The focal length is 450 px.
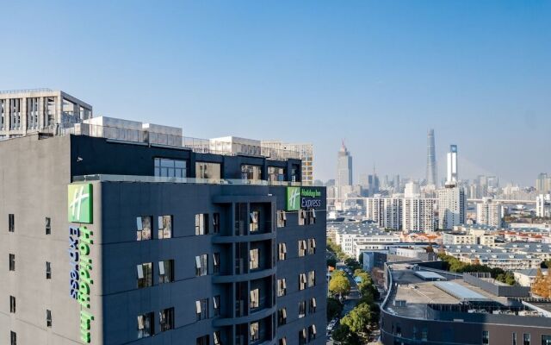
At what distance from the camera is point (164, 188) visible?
27.5 meters

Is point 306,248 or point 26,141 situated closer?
point 26,141

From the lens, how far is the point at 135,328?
83.7ft

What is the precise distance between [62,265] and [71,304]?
2371 mm

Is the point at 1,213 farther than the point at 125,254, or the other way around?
the point at 1,213

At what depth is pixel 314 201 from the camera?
4247cm

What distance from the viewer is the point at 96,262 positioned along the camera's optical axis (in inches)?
949

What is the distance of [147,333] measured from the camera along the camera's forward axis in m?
26.3

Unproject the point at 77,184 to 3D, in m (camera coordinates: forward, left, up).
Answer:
(25.06, 11.04, -0.65)

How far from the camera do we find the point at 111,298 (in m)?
24.3

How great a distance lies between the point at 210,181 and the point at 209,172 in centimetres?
390

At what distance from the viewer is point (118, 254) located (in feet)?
81.6

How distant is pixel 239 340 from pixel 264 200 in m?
9.99

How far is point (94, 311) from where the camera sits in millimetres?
24125

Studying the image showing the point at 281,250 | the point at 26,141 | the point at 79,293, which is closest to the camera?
the point at 79,293

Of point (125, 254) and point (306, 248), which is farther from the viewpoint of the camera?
point (306, 248)

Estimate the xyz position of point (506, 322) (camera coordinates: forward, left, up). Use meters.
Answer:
(65.38, -33.69, -21.77)

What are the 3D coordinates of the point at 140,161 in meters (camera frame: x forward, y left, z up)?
(30.00, 9.01, 0.72)

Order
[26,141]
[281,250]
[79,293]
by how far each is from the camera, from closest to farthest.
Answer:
[79,293]
[26,141]
[281,250]

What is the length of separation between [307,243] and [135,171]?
728 inches

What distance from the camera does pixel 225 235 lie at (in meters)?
31.2

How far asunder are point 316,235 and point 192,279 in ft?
55.0

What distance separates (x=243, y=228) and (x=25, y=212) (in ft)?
47.3
